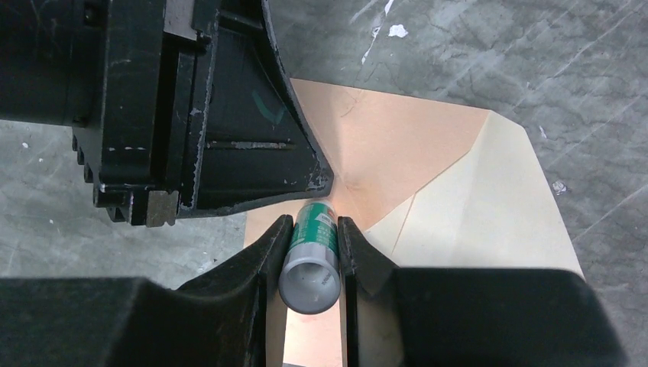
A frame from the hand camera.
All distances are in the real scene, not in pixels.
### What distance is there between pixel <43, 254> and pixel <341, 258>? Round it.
Approximately 20 cm.

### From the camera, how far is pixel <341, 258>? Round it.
Approximately 10 cm.

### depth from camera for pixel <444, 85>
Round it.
Approximately 16 cm.

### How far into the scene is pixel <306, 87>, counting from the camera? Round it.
Approximately 16 cm.

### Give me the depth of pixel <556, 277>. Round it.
Approximately 3 cm.

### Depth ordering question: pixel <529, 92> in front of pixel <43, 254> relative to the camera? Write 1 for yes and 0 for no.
1

